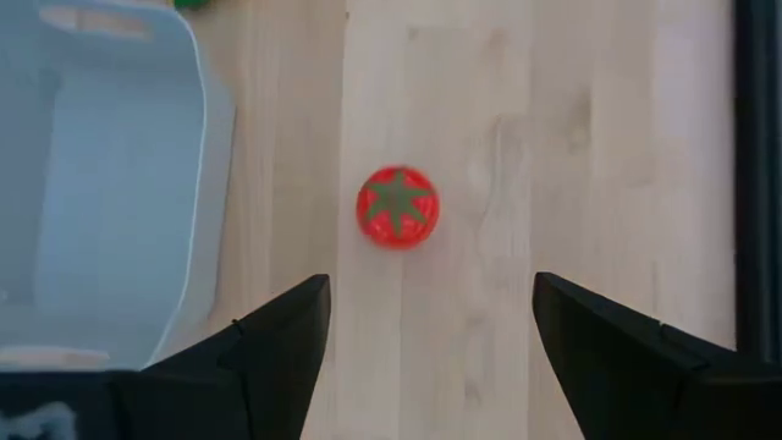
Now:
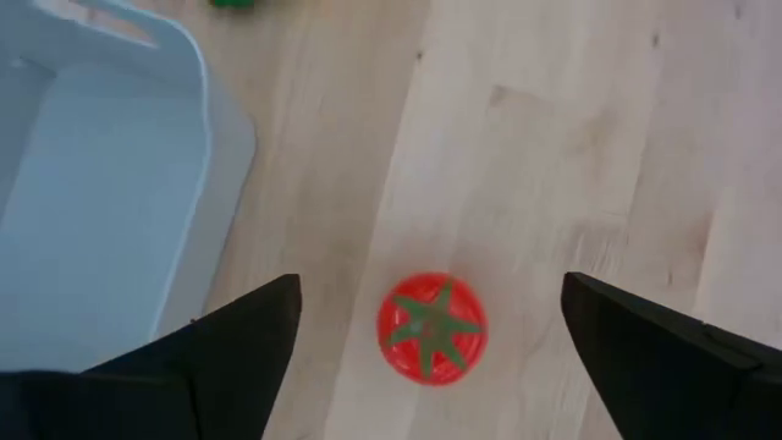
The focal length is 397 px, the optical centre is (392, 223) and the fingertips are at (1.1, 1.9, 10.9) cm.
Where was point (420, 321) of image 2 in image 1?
[386, 196]
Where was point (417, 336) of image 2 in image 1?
[386, 207]
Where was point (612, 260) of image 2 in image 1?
[524, 140]
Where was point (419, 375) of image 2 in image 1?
[395, 238]
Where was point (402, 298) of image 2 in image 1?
[370, 185]
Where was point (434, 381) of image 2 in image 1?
[407, 242]
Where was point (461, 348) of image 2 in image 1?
[420, 208]
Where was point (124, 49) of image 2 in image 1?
[116, 45]
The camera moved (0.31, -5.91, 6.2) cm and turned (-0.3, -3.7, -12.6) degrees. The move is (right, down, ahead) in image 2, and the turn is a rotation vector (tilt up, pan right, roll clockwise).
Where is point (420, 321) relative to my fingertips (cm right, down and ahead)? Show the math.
Match in image 1: (386, 196)
Lens distortion: small
Without the rotation = (386, 196) rotated by (0.3, 3.7, 12.6) degrees = (418, 196)
Shift in y = 196 - 321 = -125 px
Pixels from centre = 196 - 223 = -27 px
Depth = (focal length * move down - pixels from centre * move ahead) / shift = (397 * (-5.91) - (-27) * 6.2) / (-125) = (-2346.27 - (-167.4)) / (-125) = -2178.87 / (-125) = 17.4 cm
Right of the camera = (x - centre x) * depth / focal length = (420 - 392) * 17.4 / 397 = 1.2 cm
Down from the camera = (y - centre y) * depth / focal length = (321 - 223) * 17.4 / 397 = 4.3 cm
Offset = (right, down, depth) - fingertips = (1.2, 4.3, 17.4) - (1.1, 1.9, 10.9) = (0.1, 2.4, 6.5) cm
If I closed now, would that point be between the fingertips? no
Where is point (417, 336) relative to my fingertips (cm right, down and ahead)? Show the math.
Match in image 1: (386, 207)
Lens distortion: small
Without the rotation = (386, 207) rotated by (0.3, 3.7, 12.6) degrees = (415, 207)
Shift in y = 207 - 336 = -129 px
Pixels from centre = 207 - 223 = -16 px
Depth = (focal length * move down - pixels from centre * move ahead) / shift = (397 * (-5.91) - (-16) * 6.2) / (-129) = (-2346.27 - (-99.2)) / (-129) = -2247.07 / (-129) = 17.4 cm
Right of the camera = (x - centre x) * depth / focal length = (417 - 392) * 17.4 / 397 = 1.1 cm
Down from the camera = (y - centre y) * depth / focal length = (336 - 223) * 17.4 / 397 = 5.0 cm
Offset = (right, down, depth) - fingertips = (1.1, 5.0, 17.4) - (1.1, 1.9, 10.9) = (0.0, 3.1, 6.5) cm
If I closed now, would that point be between the fingertips? no
